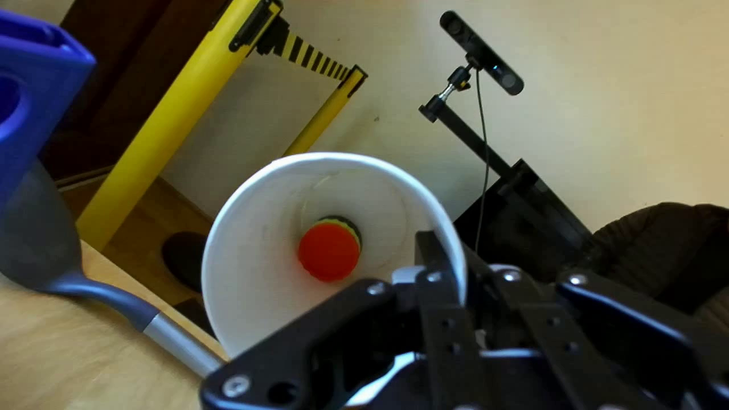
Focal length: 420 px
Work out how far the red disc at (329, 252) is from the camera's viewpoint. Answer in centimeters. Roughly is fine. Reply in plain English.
Roughly 22 cm.
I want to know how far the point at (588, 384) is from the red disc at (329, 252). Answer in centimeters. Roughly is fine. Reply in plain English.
Roughly 16 cm in a straight line.
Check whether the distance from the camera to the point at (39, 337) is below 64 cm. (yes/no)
yes
